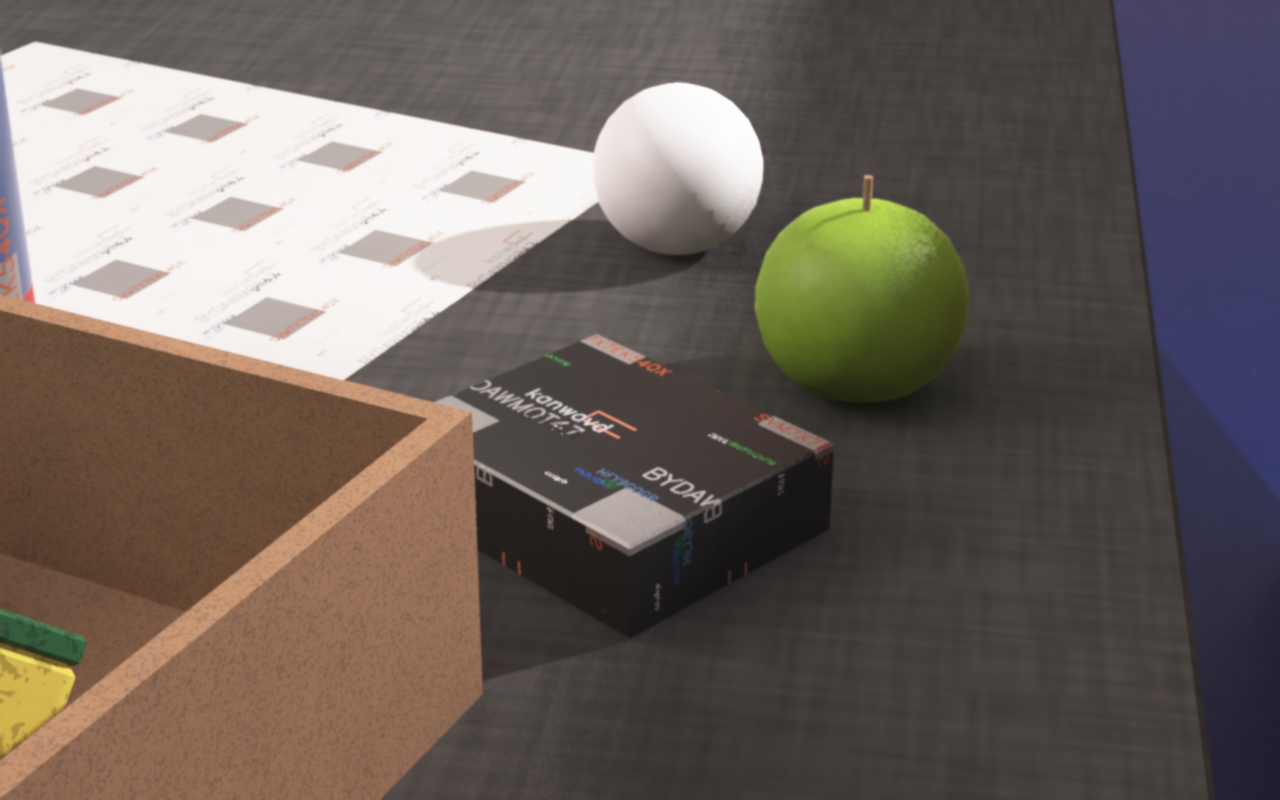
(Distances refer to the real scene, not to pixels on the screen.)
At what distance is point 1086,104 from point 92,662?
499 millimetres

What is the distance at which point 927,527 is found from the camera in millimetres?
575

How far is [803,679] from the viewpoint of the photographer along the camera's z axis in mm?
513

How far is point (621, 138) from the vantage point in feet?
2.307

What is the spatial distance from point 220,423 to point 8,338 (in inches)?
2.45

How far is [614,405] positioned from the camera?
578 mm

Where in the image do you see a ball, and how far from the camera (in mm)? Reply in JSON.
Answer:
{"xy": [677, 169], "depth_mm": 695}

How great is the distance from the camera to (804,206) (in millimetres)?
769

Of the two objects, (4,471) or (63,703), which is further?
(4,471)

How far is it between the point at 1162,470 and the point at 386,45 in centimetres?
44.4

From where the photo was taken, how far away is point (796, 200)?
2.538 feet

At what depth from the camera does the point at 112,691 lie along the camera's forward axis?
1.248 feet

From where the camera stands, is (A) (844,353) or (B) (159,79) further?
(B) (159,79)

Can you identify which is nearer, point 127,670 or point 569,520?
point 127,670

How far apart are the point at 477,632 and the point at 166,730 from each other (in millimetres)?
116

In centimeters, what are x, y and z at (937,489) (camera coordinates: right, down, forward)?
(8.1, 2.4, 59.3)

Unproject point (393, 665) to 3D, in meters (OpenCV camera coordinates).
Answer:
(-0.053, 0.057, 0.465)

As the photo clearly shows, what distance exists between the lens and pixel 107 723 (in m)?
0.376
